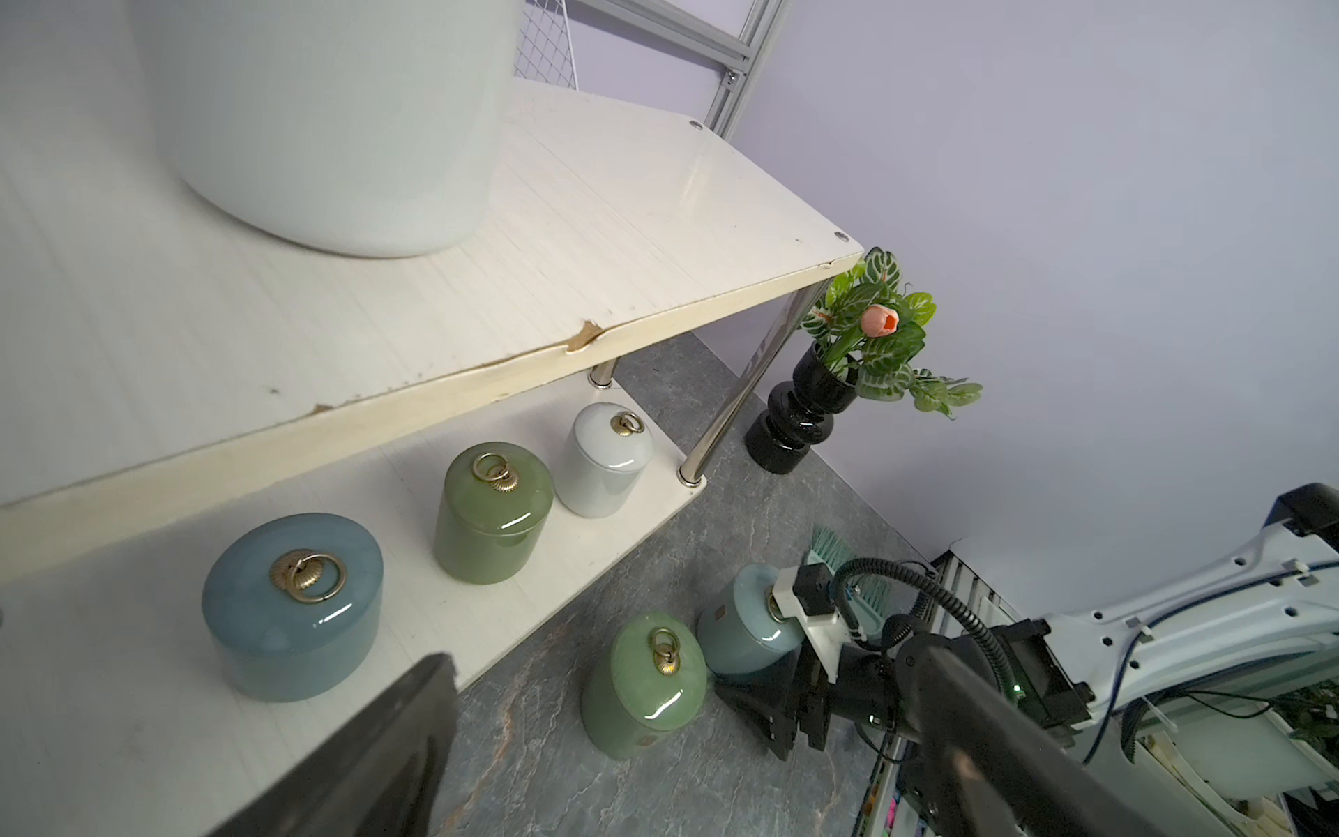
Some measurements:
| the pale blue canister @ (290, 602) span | 4 inches. |
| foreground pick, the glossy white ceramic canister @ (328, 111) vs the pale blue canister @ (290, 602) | The glossy white ceramic canister. |
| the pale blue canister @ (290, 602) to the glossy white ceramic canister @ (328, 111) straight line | 9 inches. |
